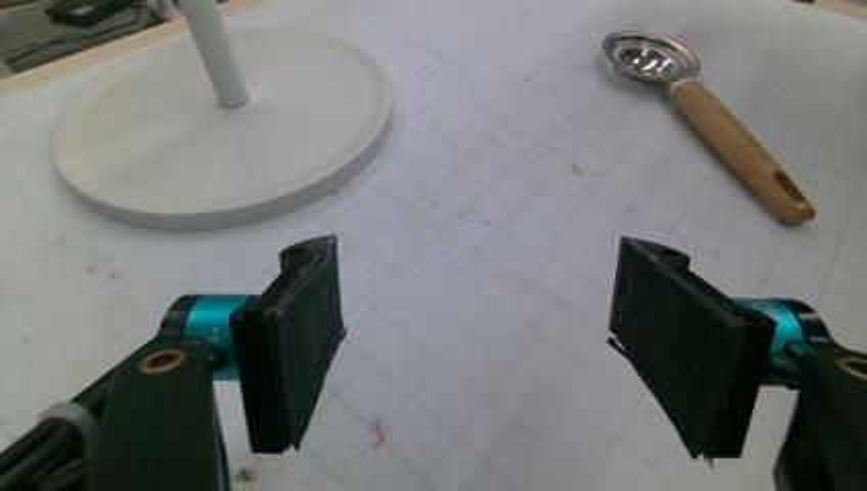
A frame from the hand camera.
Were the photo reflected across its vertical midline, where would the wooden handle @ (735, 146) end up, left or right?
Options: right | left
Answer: left
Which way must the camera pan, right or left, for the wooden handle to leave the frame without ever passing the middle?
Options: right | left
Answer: left
